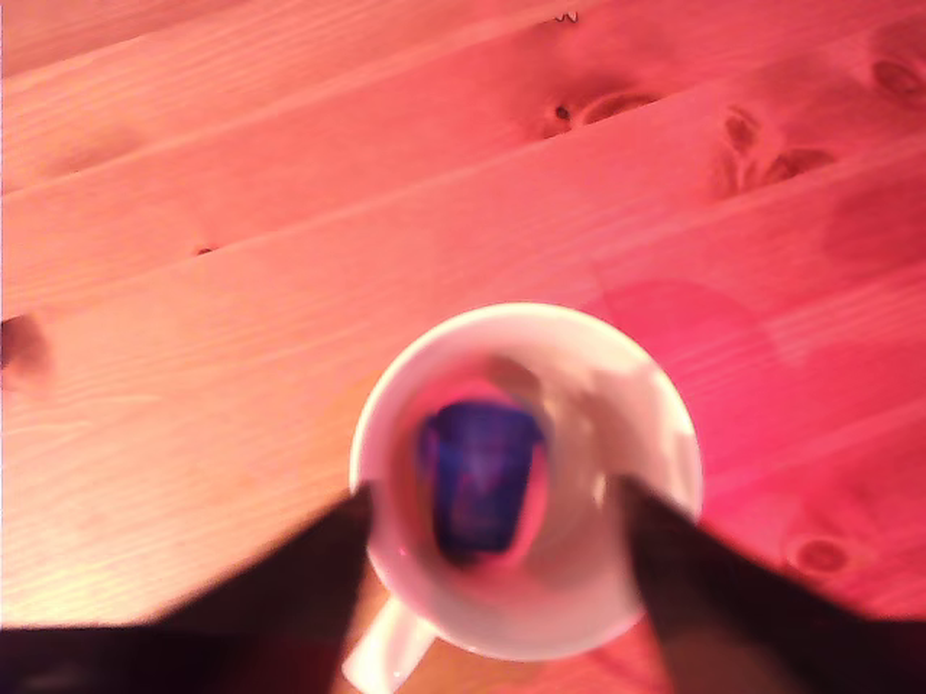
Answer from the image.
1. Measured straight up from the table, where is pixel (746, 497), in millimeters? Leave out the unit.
0
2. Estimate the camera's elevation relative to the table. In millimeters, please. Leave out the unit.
236
